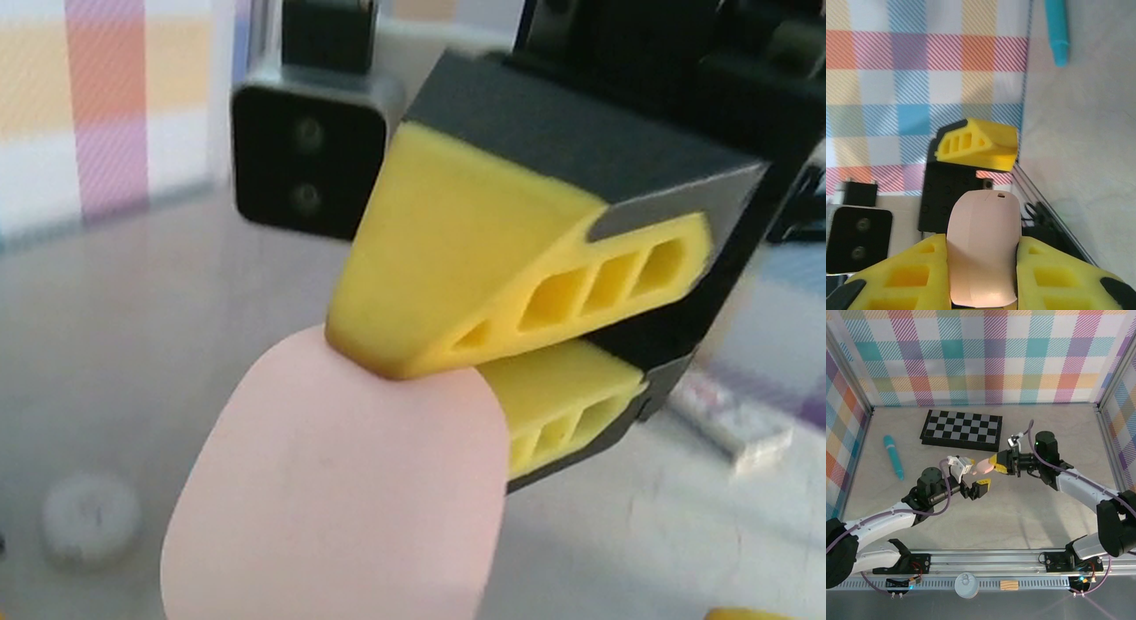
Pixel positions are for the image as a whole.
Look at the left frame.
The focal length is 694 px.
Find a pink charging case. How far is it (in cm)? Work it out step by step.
Location: (332, 546)
Edge pixels: (181, 493), (487, 581)
Size in the image = √((487 − 181)² + (581 − 493)²) = 318 px
True size ≈ 3.9 cm
Depth = focal length × true size / size in the image = 694 × 3.9 / 318 = 8.5 cm
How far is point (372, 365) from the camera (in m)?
0.10
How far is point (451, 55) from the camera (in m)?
0.13
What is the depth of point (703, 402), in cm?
52.7
